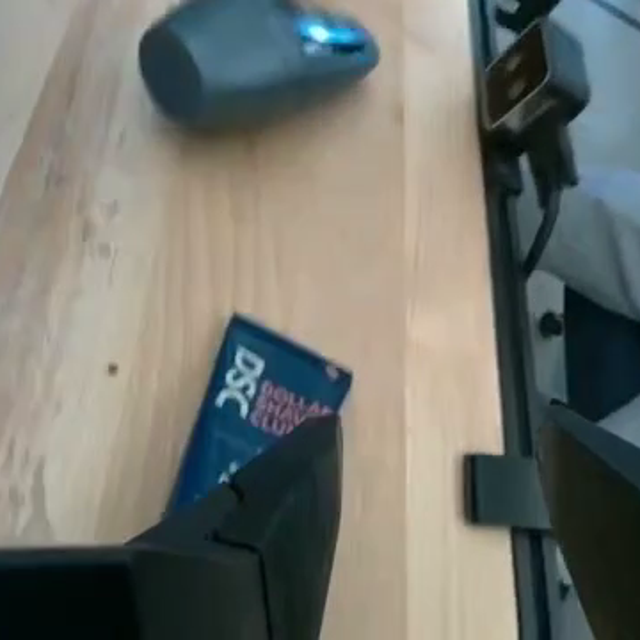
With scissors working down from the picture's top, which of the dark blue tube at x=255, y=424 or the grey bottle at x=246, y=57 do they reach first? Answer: The grey bottle
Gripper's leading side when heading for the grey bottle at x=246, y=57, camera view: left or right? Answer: Left
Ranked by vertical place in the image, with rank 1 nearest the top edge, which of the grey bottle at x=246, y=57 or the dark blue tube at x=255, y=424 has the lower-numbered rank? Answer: The grey bottle
